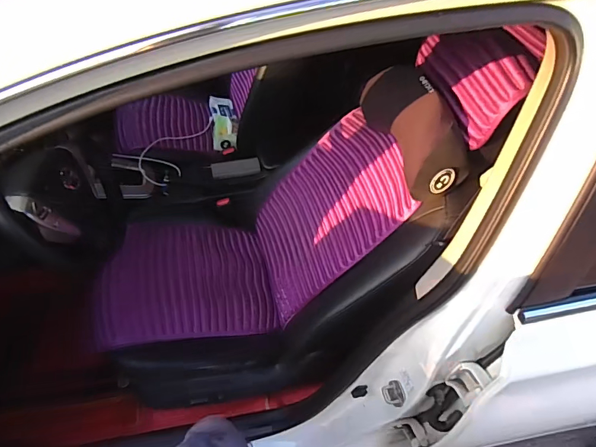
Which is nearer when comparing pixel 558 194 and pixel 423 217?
pixel 558 194

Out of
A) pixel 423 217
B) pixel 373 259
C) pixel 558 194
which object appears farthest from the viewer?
pixel 373 259

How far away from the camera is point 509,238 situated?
1.916 feet

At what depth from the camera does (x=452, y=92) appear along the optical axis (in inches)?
29.48

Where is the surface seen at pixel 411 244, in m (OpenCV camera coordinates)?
(0.223, 0.041, 0.803)

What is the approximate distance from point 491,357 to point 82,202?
822 millimetres

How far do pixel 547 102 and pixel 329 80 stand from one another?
0.88 m

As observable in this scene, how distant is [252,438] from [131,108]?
3.813 feet

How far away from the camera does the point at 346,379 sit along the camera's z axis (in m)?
0.94

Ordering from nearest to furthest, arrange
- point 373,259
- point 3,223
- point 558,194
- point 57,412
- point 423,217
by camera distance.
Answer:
point 558,194
point 3,223
point 423,217
point 373,259
point 57,412

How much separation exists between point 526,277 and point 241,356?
724 mm

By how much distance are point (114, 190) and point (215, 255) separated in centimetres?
36.0

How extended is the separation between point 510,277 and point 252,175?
818mm

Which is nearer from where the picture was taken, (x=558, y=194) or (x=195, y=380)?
(x=558, y=194)

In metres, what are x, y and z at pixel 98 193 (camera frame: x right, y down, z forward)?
(-0.455, -0.068, 0.878)

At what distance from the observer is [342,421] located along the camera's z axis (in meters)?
0.94

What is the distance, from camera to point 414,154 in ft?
2.35

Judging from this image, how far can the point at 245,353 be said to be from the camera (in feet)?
3.48

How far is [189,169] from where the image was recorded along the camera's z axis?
1.31 metres

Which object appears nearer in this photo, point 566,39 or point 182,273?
point 566,39

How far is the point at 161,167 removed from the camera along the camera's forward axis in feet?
4.16

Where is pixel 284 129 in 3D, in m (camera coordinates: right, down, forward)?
(-0.047, -0.314, 1.330)

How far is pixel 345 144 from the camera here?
3.355 ft
